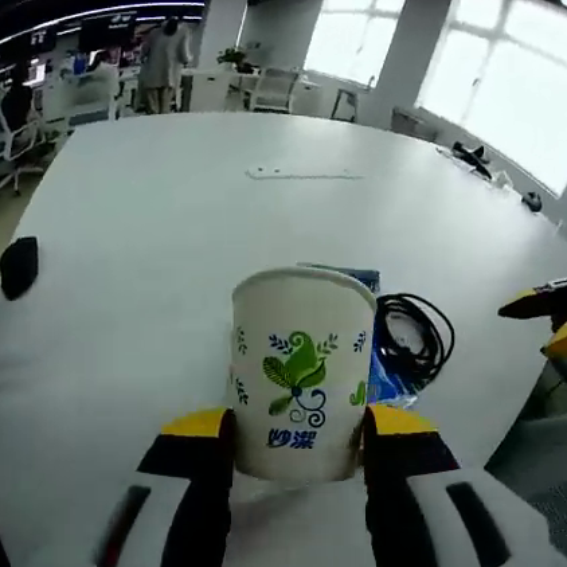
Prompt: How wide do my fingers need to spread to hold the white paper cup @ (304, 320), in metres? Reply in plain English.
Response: Maybe 0.053 m.

